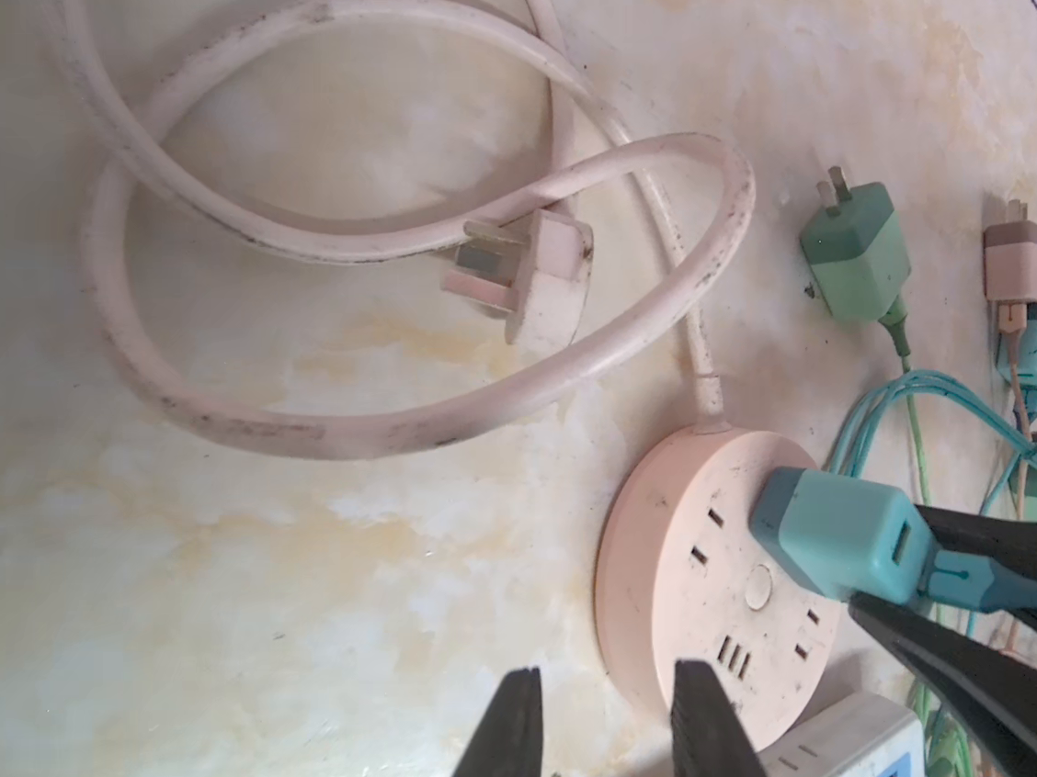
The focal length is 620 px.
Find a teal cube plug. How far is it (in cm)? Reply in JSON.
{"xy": [854, 243], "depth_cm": 26.2}
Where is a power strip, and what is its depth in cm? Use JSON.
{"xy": [848, 763], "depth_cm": 24.0}
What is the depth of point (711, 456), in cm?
20.0
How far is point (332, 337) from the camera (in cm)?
15.7
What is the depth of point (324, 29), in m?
0.157
